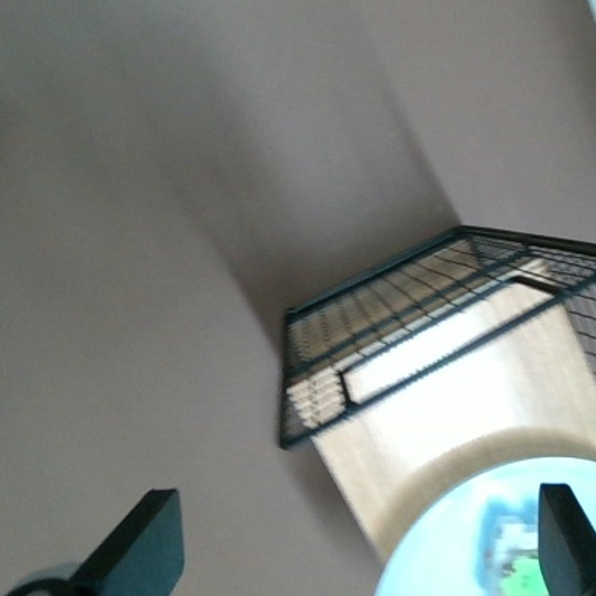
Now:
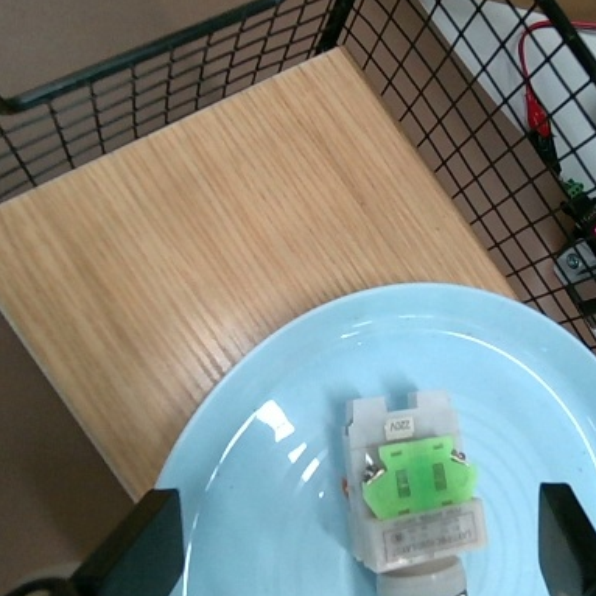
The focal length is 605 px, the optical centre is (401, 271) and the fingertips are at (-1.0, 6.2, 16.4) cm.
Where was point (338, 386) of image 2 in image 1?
[496, 498]
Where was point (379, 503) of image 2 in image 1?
[509, 590]
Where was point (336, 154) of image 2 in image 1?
[523, 345]
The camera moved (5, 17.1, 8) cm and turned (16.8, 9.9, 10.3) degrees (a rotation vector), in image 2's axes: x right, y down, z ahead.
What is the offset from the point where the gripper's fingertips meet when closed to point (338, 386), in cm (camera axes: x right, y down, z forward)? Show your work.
Match in image 1: (496, 498)
Lens distortion: small
Corrected for the turn = (496, 498) rotated by (-16.8, -9.9, -10.3) degrees = (460, 709)
Disparity in y = 709 - 386 = 323 px
Pixels from centre = 709 - 271 = 438 px
Depth = (focal length * move down - pixels from centre * move ahead) / disparity = (605 * 17.1 - 438 * 8) / 323 = (10345.5 - 3504) / 323 = 6841.5 / 323 = 21.2 cm
Right of the camera = (x - centre x) * depth / focal length = (338 - 401) * 21.2 / 605 = -2.2 cm
Down from the camera = (y - centre y) * depth / focal length = (386 - 271) * 21.2 / 605 = 4.0 cm
From the fingertips = (right, down, depth) - fingertips = (-2.2, 4.0, 21.2) - (-1.0, 6.2, 16.4) = (-1.2, -2.2, 4.8) cm
Is that point where the fingertips would close? no
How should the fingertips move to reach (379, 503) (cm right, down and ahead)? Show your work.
Match in image 1: (509, 590)
Lens distortion: small
Corrected for the turn = (509, 590) rotated by (-16.8, -9.9, -10.3) degrees = (500, 830)
Disparity in y = 830 - 503 = 327 px
Pixels from centre = 830 - 271 = 559 px
Depth = (focal length * move down - pixels from centre * move ahead) / disparity = (605 * 17.1 - 559 * 8) / 327 = (10345.5 - 4472) / 327 = 5873.5 / 327 = 18.0 cm
Right of the camera = (x - centre x) * depth / focal length = (379 - 401) * 18.0 / 605 = -0.7 cm
Down from the camera = (y - centre y) * depth / focal length = (503 - 271) * 18.0 / 605 = 6.9 cm
From the fingertips = (right, down, depth) - fingertips = (-0.7, 6.9, 18.0) - (-1.0, 6.2, 16.4) = (0.3, 0.7, 1.6) cm
Is that point where the fingertips would close? maybe
